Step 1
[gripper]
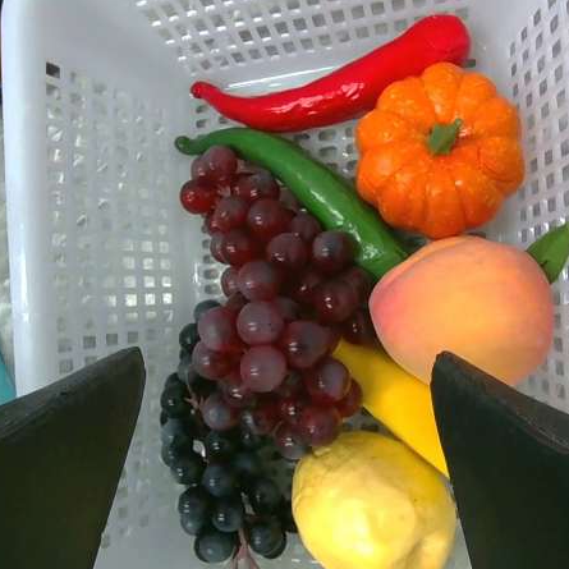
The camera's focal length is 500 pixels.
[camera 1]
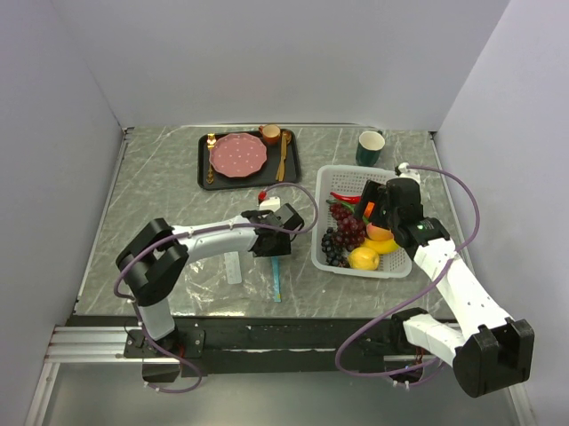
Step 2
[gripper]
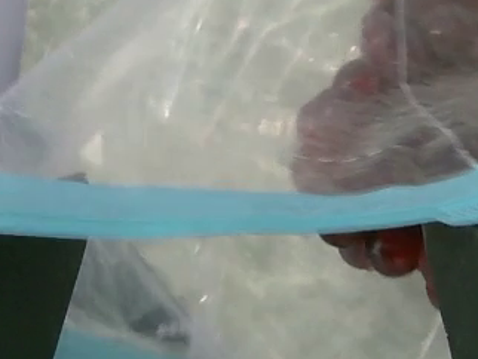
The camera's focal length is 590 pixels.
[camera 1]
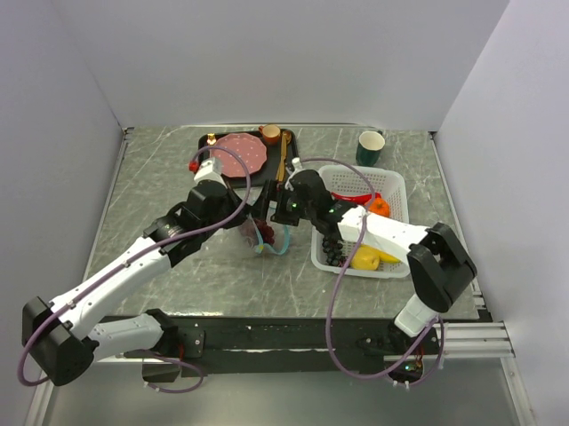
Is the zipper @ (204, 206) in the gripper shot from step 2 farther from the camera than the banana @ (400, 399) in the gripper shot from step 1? No
